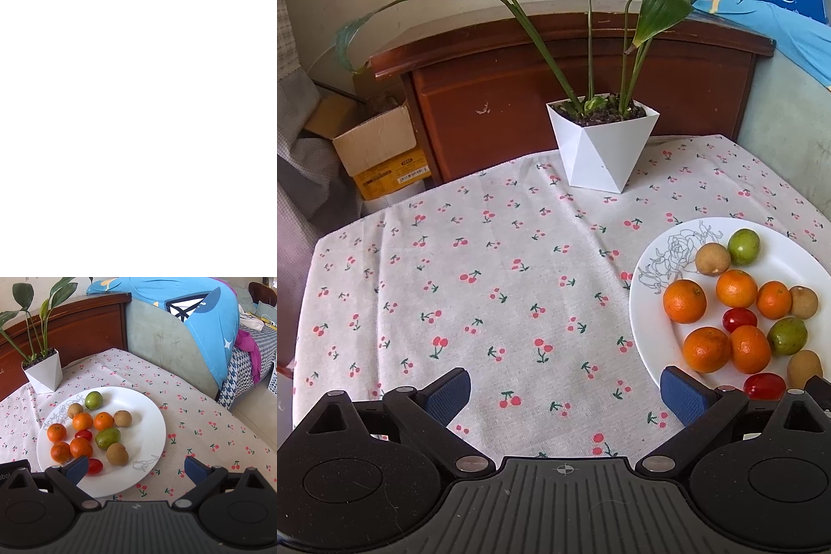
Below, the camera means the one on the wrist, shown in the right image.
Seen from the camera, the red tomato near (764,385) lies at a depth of 0.16 m.
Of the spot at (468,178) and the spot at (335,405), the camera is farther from the spot at (468,178).
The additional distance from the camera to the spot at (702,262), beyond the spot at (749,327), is 0.05 m.
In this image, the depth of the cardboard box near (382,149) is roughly 0.39 m.
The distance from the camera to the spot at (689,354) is 0.18 m.
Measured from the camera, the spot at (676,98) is 0.34 m away.
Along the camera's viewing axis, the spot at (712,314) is 0.21 m out.
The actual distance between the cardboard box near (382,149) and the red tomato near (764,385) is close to 0.51 m.
